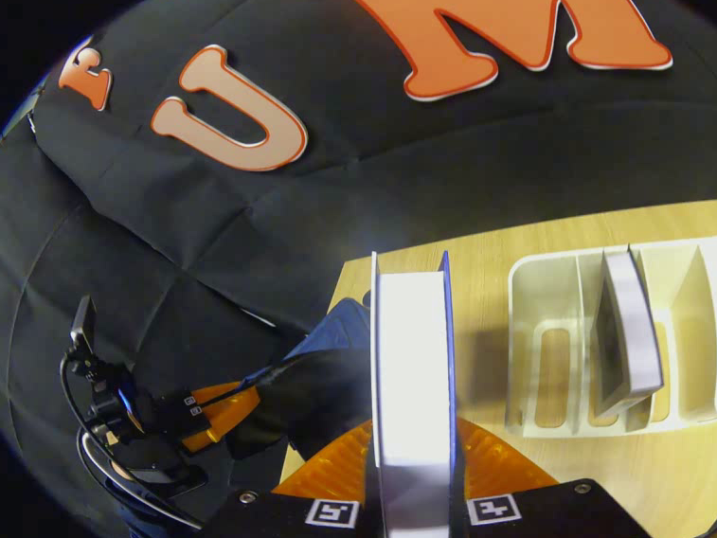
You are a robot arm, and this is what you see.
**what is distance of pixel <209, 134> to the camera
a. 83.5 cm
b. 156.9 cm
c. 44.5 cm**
c. 44.5 cm

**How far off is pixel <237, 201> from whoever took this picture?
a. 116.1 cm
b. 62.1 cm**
b. 62.1 cm

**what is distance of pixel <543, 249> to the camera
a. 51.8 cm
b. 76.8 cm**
a. 51.8 cm

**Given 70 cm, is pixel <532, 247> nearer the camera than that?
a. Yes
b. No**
a. Yes

